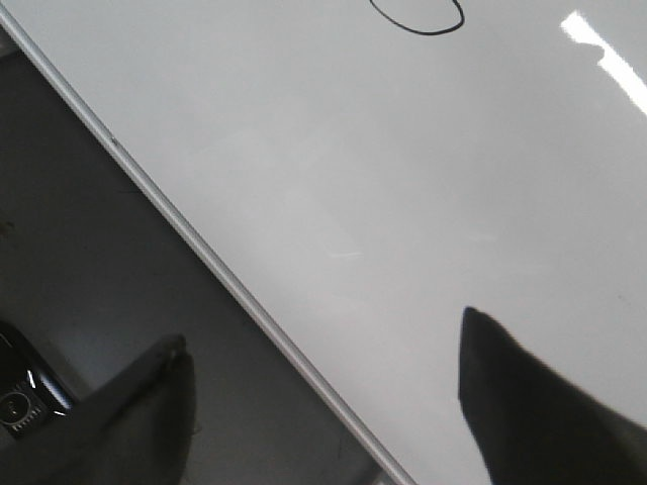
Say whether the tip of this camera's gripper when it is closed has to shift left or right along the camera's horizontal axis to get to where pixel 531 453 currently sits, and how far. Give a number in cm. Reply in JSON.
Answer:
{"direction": "right", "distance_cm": 3.2}

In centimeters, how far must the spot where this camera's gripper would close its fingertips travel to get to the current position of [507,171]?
26.3

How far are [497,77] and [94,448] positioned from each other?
319mm

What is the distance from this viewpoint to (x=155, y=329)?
109.7 centimetres

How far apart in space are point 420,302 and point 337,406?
0.141m

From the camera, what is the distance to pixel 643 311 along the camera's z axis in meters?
0.328

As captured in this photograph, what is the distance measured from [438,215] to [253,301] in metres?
0.201

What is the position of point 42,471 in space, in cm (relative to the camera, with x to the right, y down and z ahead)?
(-3.6, 3.1, 6.4)

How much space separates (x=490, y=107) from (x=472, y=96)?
14 millimetres

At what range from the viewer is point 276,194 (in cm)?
42.3

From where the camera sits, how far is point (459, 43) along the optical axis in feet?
1.072

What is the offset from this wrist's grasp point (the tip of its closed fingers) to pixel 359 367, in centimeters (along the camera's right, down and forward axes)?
(3.2, 8.9, 32.6)

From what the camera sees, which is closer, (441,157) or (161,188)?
(441,157)

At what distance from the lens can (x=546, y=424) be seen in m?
0.077

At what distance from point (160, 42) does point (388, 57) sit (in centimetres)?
20.2

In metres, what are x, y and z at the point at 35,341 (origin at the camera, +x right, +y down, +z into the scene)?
(-0.572, 0.222, 1.011)

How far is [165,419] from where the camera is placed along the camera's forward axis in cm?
9.6

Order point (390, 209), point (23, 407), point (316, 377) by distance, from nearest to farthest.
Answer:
point (390, 209), point (316, 377), point (23, 407)

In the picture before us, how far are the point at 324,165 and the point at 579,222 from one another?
0.186m

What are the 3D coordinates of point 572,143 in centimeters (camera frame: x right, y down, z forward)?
(15.9, -5.5, 31.6)

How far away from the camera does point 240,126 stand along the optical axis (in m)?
0.418

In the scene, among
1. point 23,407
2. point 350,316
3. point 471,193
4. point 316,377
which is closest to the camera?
point 471,193

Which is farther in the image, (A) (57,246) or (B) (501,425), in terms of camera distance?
(A) (57,246)

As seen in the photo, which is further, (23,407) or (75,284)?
(75,284)

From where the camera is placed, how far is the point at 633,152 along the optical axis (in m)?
0.304

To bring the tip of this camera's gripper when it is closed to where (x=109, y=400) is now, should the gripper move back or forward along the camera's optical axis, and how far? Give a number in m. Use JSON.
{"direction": "back", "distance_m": 0.033}

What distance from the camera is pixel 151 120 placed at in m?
0.455
